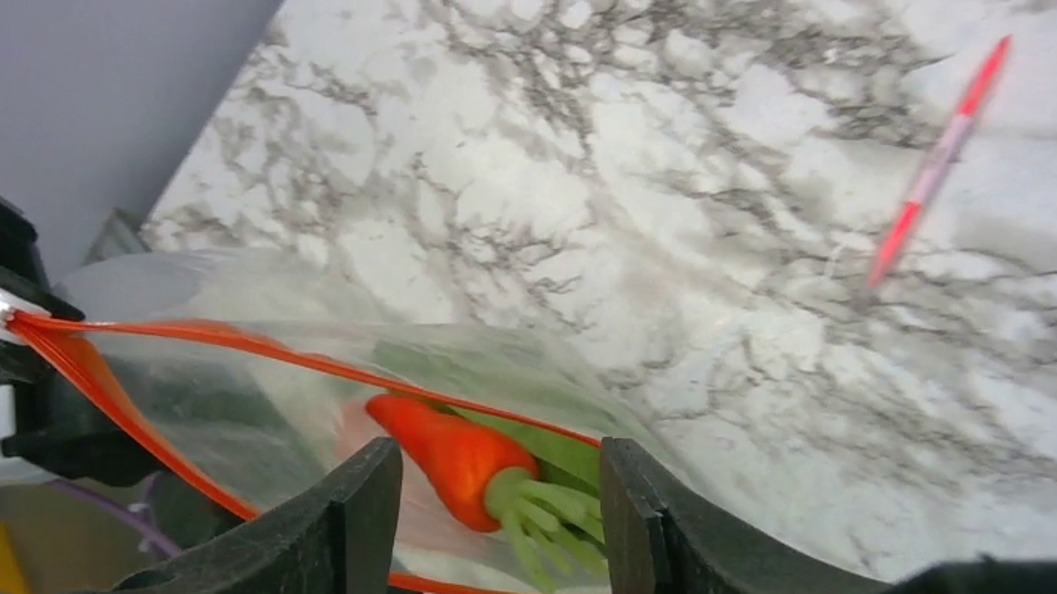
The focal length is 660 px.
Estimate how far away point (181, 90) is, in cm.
61.8
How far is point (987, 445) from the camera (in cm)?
29.9
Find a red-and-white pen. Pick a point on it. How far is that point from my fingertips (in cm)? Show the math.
Where the fingertips would meet: pixel (501, 449), depth ~ 14.9 cm
Red-and-white pen: pixel (961, 122), depth ~ 32.0 cm
Forward = object depth - fingertip depth = 32.0 - 14.9 = 17.1 cm
Right of the fingertips ~ 21.7 cm
Down from the fingertips ~ -13.8 cm
Total distance = sqrt(forward**2 + right**2 + down**2) = sqrt(17.1**2 + 21.7**2 + (-13.8)**2) = 30.9 cm
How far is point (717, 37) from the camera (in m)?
0.395
